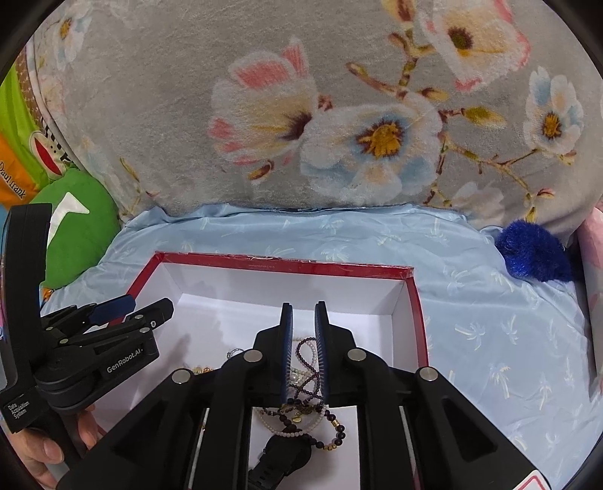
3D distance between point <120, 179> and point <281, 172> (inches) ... 14.9
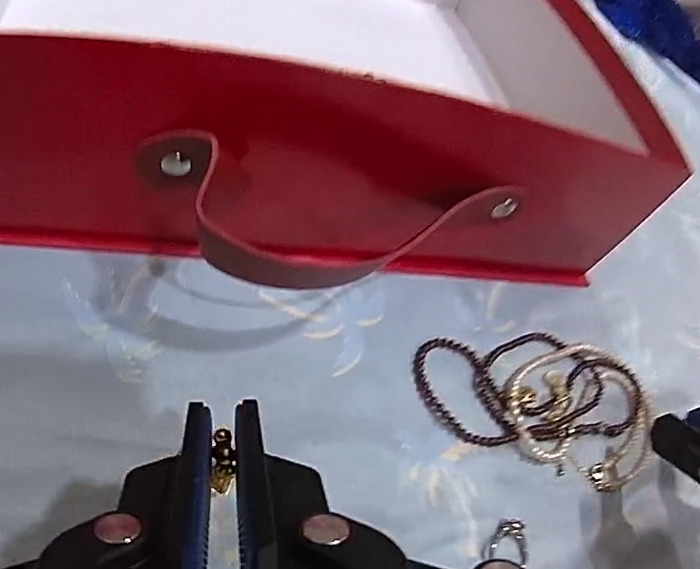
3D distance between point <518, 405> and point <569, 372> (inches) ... 1.9
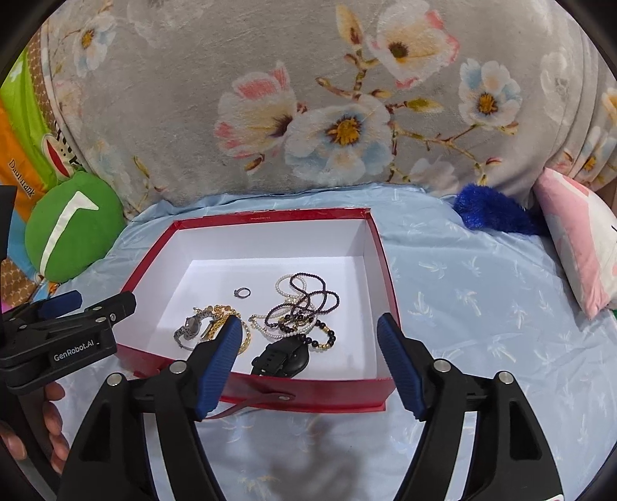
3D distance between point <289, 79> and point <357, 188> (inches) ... 10.7
